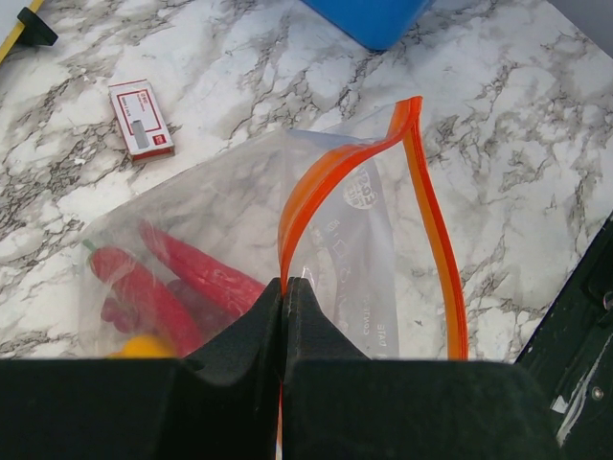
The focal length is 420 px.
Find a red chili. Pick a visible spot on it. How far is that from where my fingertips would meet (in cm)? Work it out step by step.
Where the fingertips would meet: at (287, 287), depth ~ 14.9 cm
Red chili: at (119, 270), depth ~ 29.9 cm
Forward = object depth - fingertip depth = 29.9 - 14.9 = 15.0 cm
Right of the fingertips ~ -12.9 cm
Down from the fingertips ~ 0.7 cm
Straight-line distance = sqrt(forward**2 + right**2 + down**2) = sqrt(15.0**2 + (-12.9)**2 + 0.7**2) = 19.8 cm
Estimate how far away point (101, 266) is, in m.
0.31
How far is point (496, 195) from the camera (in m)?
0.45
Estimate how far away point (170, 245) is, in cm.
30.9
